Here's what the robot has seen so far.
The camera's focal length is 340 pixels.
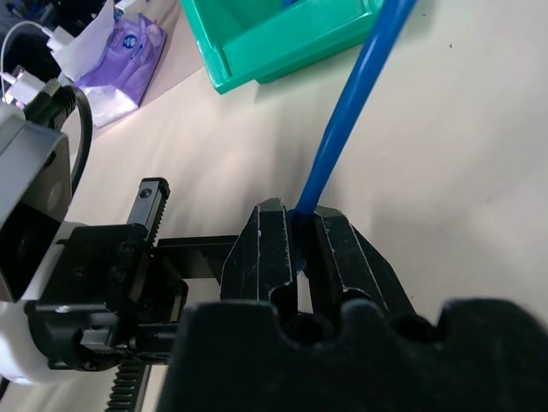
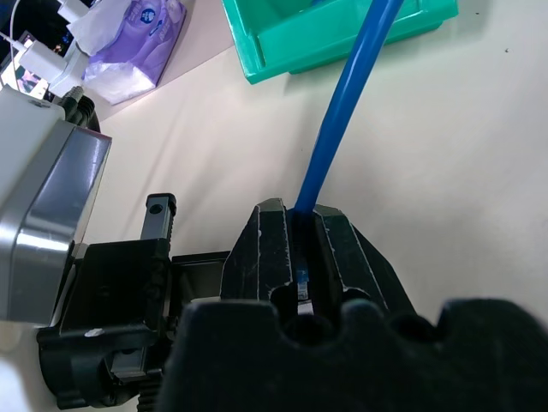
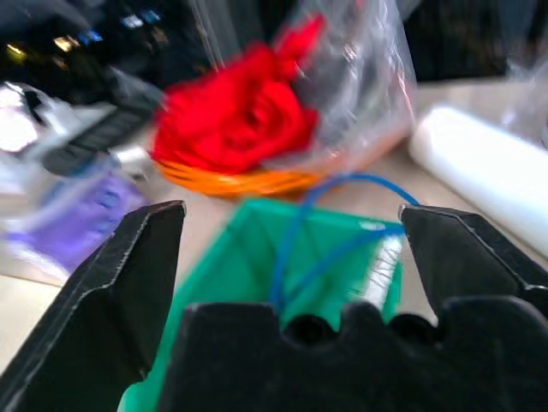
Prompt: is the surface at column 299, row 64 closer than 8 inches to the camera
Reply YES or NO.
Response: NO

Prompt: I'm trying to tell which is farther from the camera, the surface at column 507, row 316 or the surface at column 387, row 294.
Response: the surface at column 387, row 294

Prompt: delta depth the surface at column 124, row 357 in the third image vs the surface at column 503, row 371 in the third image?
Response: about 0.9 inches

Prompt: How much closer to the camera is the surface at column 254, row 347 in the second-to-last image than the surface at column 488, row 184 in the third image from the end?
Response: 2.8 inches

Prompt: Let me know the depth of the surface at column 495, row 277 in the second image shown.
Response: about 4.5 inches

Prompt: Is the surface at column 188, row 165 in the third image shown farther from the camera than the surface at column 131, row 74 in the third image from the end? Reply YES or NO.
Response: NO

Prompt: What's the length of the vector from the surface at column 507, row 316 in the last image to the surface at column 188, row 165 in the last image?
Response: about 11.0 inches

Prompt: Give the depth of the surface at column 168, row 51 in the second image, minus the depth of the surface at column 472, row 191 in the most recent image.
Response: 5.0 inches

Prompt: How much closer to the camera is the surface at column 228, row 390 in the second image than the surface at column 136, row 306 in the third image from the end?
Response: 3.0 inches

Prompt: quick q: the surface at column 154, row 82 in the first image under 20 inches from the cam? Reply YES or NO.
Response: YES

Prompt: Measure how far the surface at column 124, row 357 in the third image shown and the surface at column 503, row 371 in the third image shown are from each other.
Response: about 2.5 inches

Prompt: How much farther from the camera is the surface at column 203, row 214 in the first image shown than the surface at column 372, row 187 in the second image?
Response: 2.3 inches

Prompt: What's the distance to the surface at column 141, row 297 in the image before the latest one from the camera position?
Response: about 4.0 inches

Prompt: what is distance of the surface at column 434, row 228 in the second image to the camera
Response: about 5.2 inches

